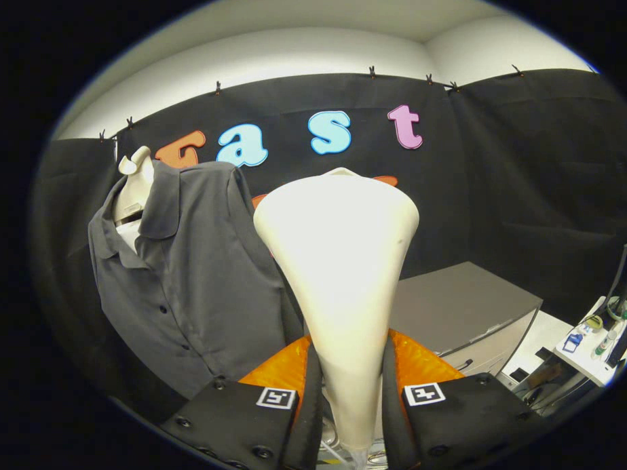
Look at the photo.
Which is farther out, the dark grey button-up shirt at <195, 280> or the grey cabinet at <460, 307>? the grey cabinet
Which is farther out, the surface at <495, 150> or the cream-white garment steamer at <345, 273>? the surface at <495, 150>
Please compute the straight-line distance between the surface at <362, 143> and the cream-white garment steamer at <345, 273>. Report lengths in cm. 100.3 cm
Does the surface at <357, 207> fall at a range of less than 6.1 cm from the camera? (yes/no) no
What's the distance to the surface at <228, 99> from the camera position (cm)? 80.6 cm
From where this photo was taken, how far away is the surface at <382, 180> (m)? 1.007 m
